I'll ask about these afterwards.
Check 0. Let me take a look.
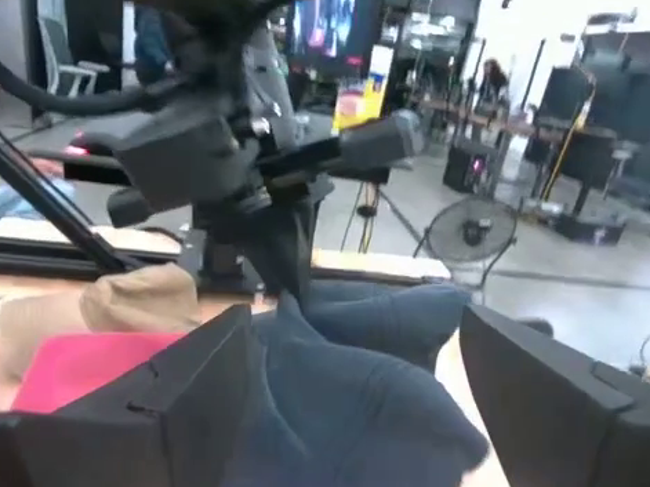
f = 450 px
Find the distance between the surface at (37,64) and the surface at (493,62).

4.39 m.

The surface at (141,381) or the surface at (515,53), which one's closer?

The surface at (141,381).

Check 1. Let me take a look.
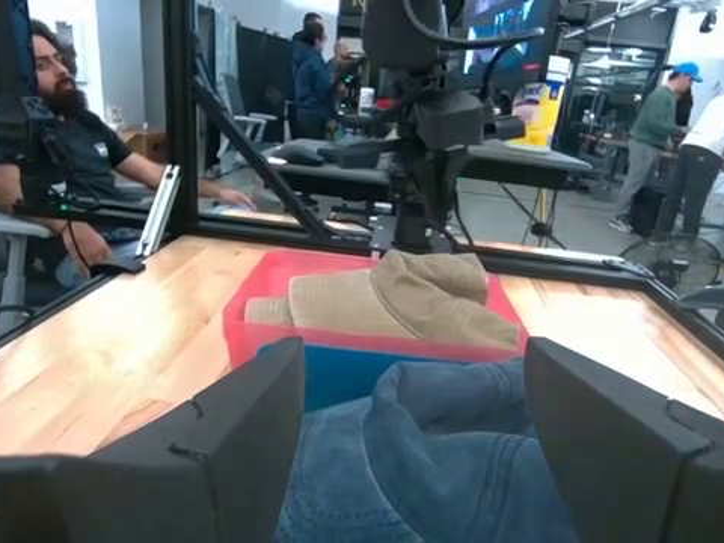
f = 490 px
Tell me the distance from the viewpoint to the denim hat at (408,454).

0.23 m.

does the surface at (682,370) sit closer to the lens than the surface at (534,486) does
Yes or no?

No.

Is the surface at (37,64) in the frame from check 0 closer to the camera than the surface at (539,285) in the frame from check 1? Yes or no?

No.

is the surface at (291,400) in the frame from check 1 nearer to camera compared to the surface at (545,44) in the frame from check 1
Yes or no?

Yes.

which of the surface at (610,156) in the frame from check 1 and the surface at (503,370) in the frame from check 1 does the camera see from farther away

The surface at (610,156) in the frame from check 1.

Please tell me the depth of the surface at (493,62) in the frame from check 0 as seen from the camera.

4.59 m.

